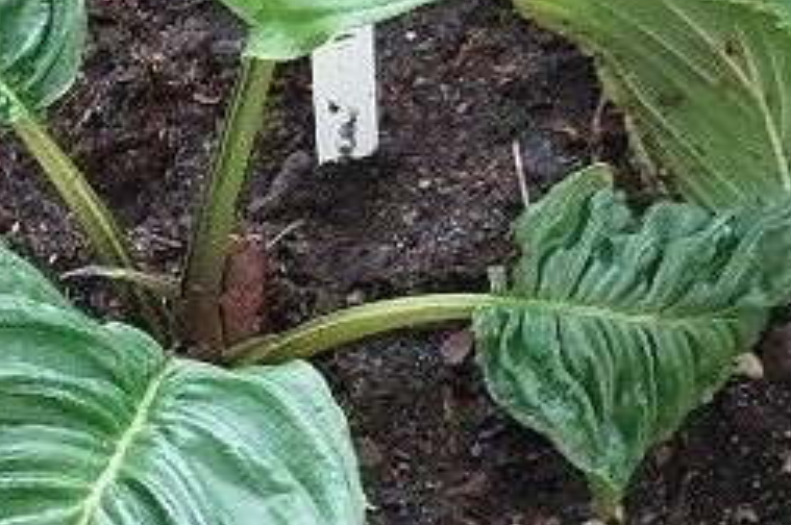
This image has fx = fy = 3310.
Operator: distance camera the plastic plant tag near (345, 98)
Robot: 4.4 ft
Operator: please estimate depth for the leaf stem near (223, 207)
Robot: 4.1 ft
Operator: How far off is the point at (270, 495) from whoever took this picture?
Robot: 3.5 ft
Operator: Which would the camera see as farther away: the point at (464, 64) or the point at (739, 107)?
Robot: the point at (464, 64)
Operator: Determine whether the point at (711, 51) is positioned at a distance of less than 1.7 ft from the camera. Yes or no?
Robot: no
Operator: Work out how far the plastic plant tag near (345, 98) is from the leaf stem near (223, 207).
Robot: 0.4 ft
